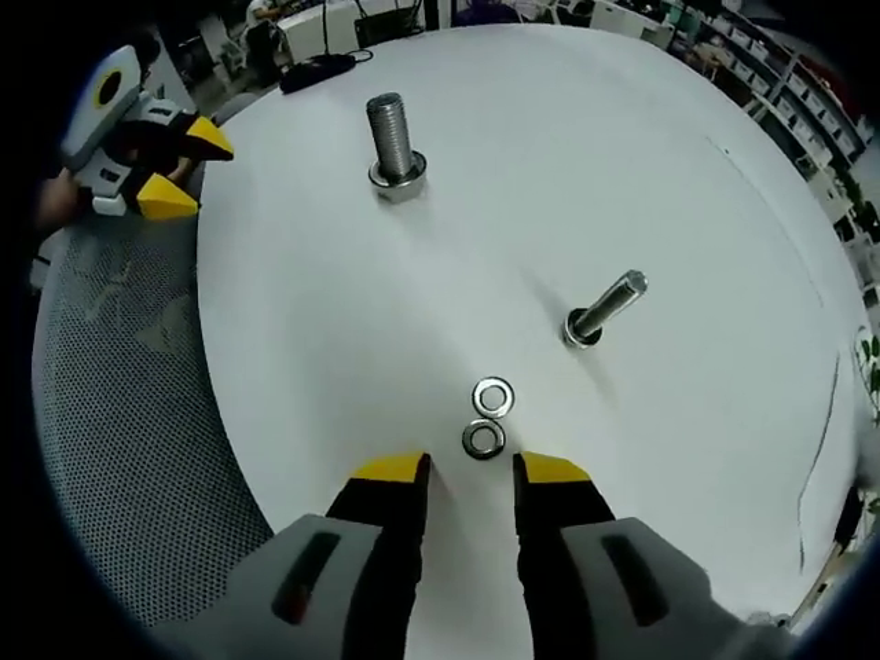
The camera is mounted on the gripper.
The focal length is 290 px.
1. narrower than 3.5 centimetres, the washer at x=492, y=413?
yes
2. Along the viewing direction, how far away is the washer at x=492, y=413? Tell me briefly.
About 13.1 centimetres from the camera.
